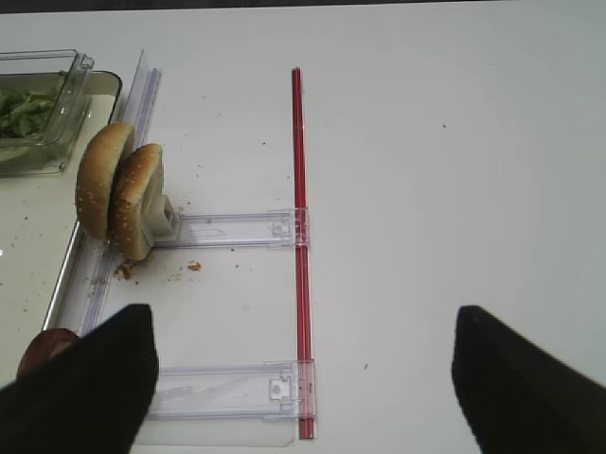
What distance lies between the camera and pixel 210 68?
0.55 metres

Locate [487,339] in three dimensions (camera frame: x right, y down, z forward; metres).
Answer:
(0.038, 0.027, 0.099)

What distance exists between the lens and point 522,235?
1.325 feet

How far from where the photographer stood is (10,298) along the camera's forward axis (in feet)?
1.22

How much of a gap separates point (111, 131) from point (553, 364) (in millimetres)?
320

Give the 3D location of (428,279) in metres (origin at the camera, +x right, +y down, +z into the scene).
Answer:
(0.101, 0.055, 0.380)

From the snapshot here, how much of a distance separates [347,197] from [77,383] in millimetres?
360

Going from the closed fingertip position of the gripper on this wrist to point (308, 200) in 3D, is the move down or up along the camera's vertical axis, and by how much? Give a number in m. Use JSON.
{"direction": "up", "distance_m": 0.044}

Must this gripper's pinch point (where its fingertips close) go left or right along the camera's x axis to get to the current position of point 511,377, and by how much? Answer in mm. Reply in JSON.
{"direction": "right", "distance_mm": 39}

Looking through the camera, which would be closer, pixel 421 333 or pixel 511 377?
pixel 511 377

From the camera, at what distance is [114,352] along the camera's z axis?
0.10 metres

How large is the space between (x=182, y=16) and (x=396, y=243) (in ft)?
1.41

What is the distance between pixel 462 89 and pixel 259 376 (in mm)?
379

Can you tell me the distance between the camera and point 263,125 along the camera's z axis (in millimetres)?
490

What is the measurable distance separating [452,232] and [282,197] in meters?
0.16

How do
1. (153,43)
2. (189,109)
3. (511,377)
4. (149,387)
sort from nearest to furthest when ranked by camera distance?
1. (511,377)
2. (149,387)
3. (189,109)
4. (153,43)

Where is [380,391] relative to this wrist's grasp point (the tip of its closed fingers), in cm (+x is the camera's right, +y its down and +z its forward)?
(5.3, 9.3, 20.9)

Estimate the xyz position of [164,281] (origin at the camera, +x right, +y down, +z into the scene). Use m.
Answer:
(-0.116, 0.056, 0.380)

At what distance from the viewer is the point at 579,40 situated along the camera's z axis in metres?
0.57

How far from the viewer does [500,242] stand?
400 mm

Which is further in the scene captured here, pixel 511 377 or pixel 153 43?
pixel 153 43

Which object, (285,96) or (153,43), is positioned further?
(153,43)

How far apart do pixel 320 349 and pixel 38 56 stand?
0.43m

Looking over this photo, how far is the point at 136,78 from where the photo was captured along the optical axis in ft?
1.75

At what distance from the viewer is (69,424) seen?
8.0 cm

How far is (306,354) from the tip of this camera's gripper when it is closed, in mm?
235

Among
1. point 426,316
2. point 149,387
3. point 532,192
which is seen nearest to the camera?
point 149,387
